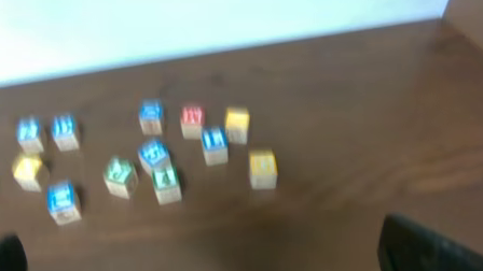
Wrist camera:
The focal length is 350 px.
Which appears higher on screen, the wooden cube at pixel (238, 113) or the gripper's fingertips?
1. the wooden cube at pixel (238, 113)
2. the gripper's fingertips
1.

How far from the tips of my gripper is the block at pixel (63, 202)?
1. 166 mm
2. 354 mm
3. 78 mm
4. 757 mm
2.

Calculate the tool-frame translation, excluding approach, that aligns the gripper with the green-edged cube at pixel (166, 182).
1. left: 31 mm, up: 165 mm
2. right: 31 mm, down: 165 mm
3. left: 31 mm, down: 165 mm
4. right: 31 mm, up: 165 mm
3.

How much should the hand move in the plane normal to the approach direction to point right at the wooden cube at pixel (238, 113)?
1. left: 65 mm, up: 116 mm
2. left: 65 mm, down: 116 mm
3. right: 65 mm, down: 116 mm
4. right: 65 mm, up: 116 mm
3.

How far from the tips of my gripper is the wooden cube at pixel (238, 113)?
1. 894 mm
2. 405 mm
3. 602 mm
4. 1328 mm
2.

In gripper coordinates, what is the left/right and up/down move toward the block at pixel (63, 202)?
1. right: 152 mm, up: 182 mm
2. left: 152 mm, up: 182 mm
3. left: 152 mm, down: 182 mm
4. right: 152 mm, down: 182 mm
3.

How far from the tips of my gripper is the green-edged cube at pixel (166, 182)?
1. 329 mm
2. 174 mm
1.

